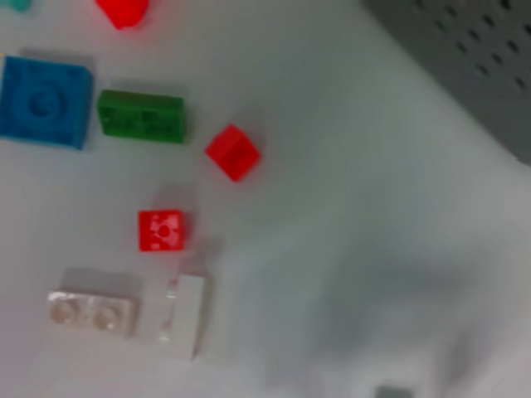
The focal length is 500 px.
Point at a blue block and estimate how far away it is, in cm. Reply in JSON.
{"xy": [46, 95], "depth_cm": 19.6}
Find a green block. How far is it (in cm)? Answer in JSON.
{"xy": [129, 115], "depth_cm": 19.6}
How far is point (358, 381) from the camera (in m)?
0.20
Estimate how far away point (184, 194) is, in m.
0.20
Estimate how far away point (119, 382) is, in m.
0.20
